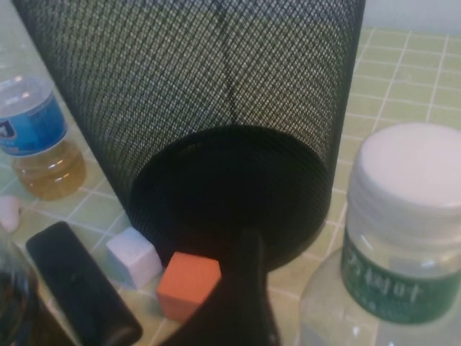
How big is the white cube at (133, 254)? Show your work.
True size: about 4.3 cm
Edges: (120, 234), (150, 279)
Size in the image = sqrt((150 - 120)^2 + (279 - 234)^2) = 54 px
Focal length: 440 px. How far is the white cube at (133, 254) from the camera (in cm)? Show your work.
Distance from the camera = focal length * true size / size in the image = 440 * 4.3 / 54 = 35.0 cm
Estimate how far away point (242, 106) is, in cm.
25.6
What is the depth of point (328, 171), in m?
0.332
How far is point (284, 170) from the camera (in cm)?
29.6
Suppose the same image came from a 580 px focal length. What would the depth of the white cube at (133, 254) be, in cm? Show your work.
Distance from the camera = focal length * true size / size in the image = 580 * 4.3 / 54 = 46.2 cm
